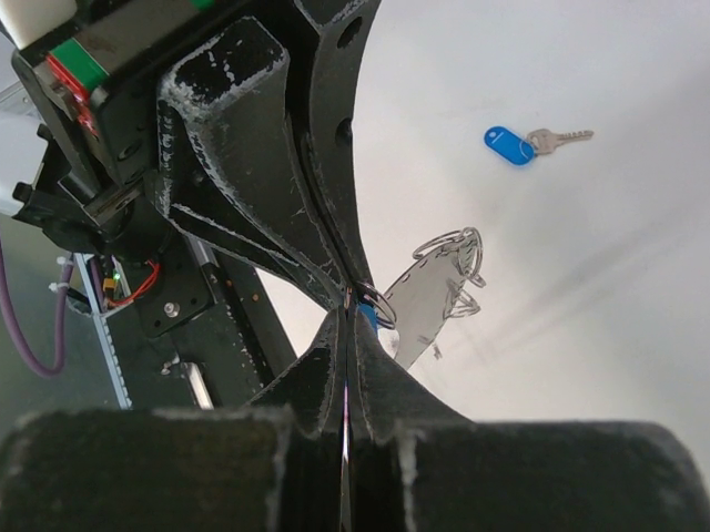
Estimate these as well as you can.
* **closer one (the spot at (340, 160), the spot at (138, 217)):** The spot at (340, 160)
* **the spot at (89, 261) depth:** 49 cm
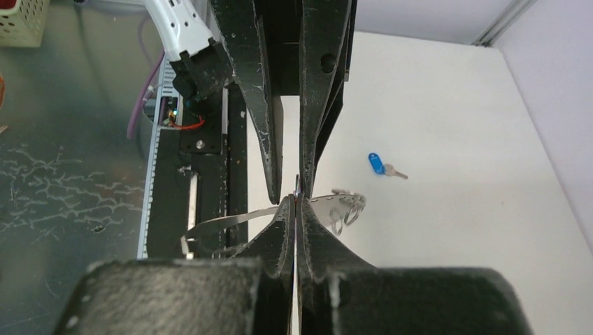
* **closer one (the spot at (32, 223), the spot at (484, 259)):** The spot at (32, 223)
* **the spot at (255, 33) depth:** 14 cm
